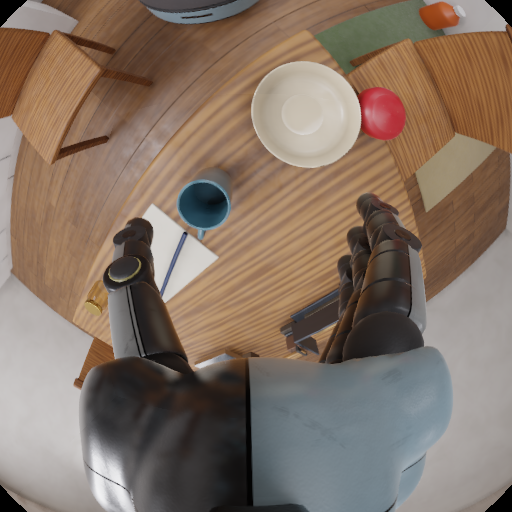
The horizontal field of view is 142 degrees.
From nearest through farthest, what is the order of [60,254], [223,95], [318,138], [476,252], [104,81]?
[223,95] < [318,138] < [104,81] < [60,254] < [476,252]

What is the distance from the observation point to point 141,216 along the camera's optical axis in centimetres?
39.2

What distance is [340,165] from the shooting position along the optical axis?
348 millimetres

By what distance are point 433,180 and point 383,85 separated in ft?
3.459

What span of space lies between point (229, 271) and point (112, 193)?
1074 mm

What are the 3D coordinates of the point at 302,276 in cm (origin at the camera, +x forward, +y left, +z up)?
(51.5, -11.8, -5.2)

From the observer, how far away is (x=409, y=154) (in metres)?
0.538

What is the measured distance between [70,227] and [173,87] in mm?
1255

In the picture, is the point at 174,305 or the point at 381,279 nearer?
the point at 381,279

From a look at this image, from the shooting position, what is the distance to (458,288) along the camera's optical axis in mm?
1642

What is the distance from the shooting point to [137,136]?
85.4cm

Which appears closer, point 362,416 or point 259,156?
point 362,416

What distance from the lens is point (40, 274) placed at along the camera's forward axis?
1.393 meters

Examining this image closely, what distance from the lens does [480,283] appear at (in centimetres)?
140.9

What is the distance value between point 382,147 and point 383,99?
0.119 metres

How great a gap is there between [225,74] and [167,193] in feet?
2.691

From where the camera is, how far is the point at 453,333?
56.71 inches

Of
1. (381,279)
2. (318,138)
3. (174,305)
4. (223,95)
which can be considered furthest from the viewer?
(174,305)

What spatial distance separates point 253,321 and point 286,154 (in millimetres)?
488

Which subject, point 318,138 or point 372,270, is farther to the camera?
point 318,138

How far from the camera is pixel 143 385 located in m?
0.034

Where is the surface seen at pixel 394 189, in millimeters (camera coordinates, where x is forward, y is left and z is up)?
(375, -310, 149)

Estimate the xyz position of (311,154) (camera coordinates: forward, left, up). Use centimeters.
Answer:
(31.7, -9.5, 17.4)
